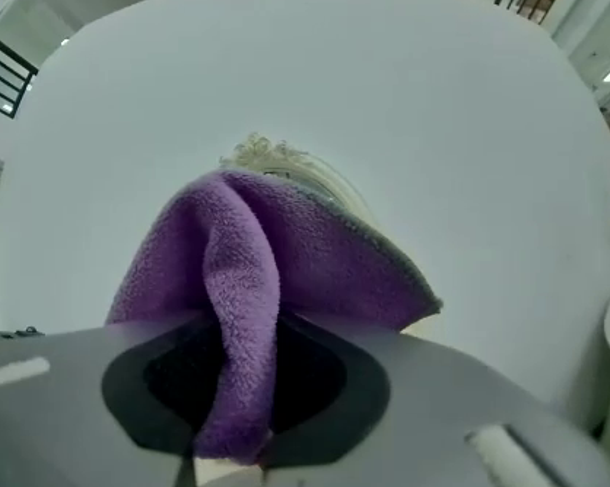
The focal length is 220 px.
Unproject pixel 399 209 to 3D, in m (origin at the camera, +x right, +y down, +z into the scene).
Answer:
(0.232, -0.077, 0.537)

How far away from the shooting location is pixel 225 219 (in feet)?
0.29

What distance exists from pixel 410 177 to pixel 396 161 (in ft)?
0.18

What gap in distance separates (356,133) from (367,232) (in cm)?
54.8

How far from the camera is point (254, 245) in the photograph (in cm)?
9.2

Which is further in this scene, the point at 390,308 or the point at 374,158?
the point at 374,158

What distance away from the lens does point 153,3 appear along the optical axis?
695 mm

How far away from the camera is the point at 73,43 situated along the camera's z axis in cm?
74.5

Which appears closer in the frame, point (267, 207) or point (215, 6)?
point (267, 207)

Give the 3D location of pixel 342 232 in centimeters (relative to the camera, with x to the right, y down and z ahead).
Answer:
(1.7, -0.5, 10.1)

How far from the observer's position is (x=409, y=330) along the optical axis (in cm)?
51.9

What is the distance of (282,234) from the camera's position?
9.9 centimetres

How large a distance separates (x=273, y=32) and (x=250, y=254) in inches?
37.54

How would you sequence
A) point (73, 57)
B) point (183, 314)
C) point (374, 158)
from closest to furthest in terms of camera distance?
point (183, 314)
point (374, 158)
point (73, 57)

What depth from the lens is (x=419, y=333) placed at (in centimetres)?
51.8

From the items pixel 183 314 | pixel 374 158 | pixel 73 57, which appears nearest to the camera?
pixel 183 314

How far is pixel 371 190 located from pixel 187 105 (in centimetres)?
65.7

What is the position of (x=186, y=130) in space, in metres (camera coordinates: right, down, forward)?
(-0.376, -0.359, 0.577)

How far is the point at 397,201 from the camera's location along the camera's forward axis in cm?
53.8

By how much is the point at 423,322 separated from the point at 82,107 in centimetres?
167.7

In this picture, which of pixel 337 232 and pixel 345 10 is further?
pixel 345 10

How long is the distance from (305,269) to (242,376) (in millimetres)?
52

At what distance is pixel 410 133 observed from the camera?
0.55 m
